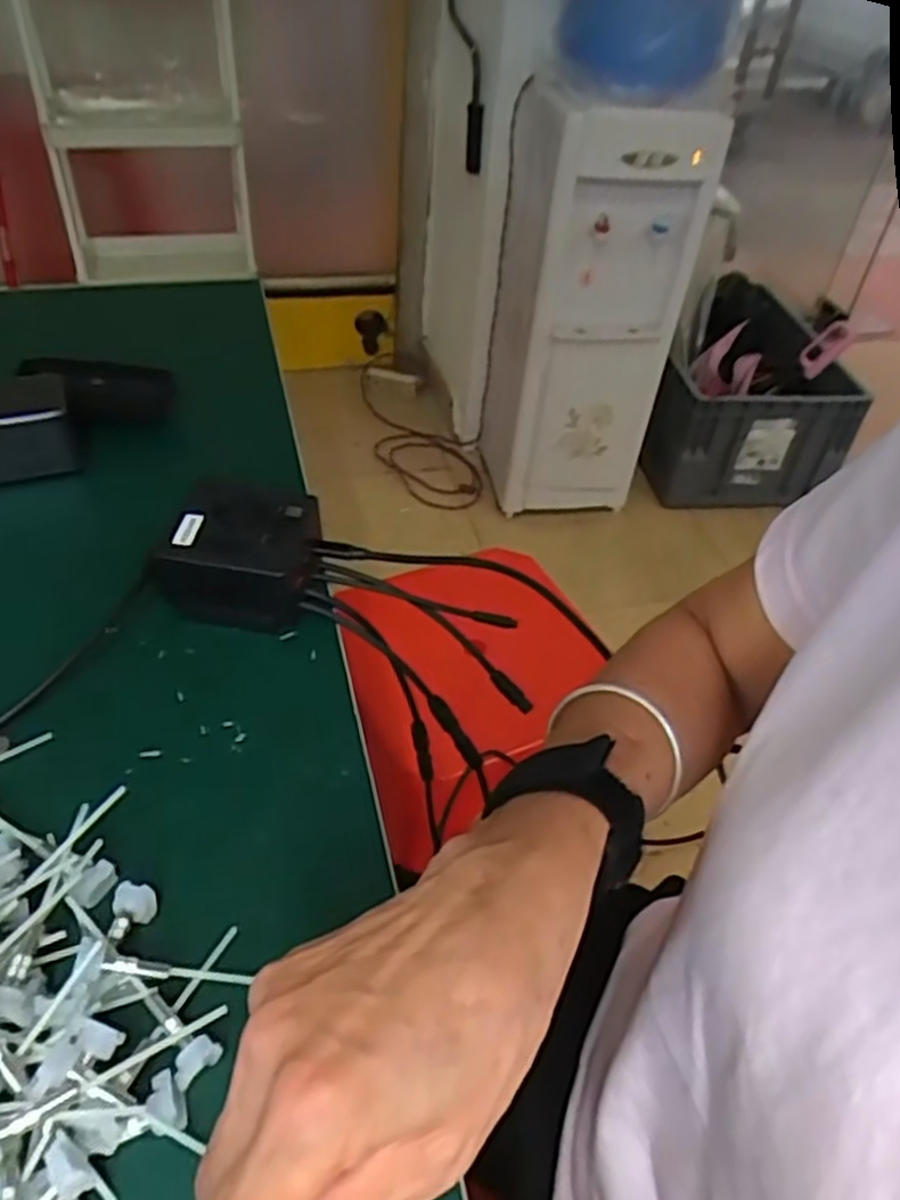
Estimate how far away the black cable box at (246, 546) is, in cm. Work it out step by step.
Opposite edges: (153, 555), (309, 583)
Real size ≈ 9.3 cm
Size in the image = √((309 − 153)² + (583 − 555)²) = 158 px
Focal length ≈ 800 px
Depth = focal length × real size / size in the image = 800 × 9.3 / 158 = 47.1 cm
